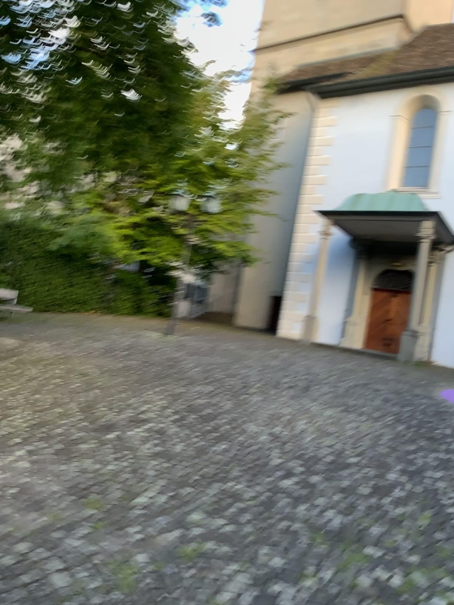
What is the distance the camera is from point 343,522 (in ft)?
9.89

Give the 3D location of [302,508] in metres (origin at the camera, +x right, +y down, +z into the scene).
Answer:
(0.48, 1.34, 3.16)

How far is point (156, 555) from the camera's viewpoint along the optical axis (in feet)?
8.00

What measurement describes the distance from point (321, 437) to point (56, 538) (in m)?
2.99

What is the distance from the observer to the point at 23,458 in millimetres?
3557

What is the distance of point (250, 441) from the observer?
4531mm

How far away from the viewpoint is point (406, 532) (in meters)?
2.97

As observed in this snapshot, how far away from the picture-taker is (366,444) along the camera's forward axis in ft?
15.7

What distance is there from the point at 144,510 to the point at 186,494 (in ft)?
1.22

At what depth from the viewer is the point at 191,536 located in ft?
8.73

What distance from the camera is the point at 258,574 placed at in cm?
238

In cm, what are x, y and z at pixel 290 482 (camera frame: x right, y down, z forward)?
(46, 134, 360)

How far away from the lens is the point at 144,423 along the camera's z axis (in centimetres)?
476

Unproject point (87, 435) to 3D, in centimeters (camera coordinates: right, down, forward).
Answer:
(-116, 117, 421)
